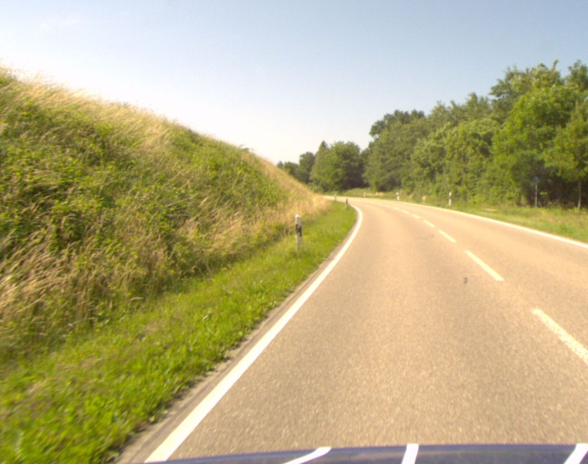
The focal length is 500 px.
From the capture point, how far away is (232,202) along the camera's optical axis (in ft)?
53.9

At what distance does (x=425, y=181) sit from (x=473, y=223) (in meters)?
43.8

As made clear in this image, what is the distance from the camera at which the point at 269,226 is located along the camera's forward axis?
16.9 metres

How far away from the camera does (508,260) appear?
10413mm

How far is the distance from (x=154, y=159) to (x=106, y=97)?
7.64ft

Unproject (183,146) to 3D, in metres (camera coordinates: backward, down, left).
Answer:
(-20.81, -3.35, 3.88)

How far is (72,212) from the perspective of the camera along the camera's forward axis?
871 centimetres

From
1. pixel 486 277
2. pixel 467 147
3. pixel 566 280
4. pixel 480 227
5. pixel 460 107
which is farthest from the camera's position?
pixel 460 107

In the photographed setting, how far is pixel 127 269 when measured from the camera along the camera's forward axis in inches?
334

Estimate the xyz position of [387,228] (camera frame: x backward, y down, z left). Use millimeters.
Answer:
(-20460, -123, -4062)

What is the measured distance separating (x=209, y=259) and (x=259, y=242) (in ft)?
12.9

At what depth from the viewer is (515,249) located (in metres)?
12.1

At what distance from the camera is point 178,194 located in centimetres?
1358

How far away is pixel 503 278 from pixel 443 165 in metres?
51.7

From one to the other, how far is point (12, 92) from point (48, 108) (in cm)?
197

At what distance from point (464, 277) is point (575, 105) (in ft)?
98.6

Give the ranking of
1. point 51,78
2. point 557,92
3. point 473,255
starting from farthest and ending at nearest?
point 557,92, point 51,78, point 473,255

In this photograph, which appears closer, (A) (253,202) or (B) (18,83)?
(B) (18,83)

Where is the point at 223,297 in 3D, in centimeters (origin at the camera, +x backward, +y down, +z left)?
(-836, 99, 94)

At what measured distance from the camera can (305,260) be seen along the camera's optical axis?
11563 millimetres

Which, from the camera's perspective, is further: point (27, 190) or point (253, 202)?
point (253, 202)

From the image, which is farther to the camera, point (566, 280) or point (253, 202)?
point (253, 202)

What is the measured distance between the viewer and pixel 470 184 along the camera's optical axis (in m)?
45.6
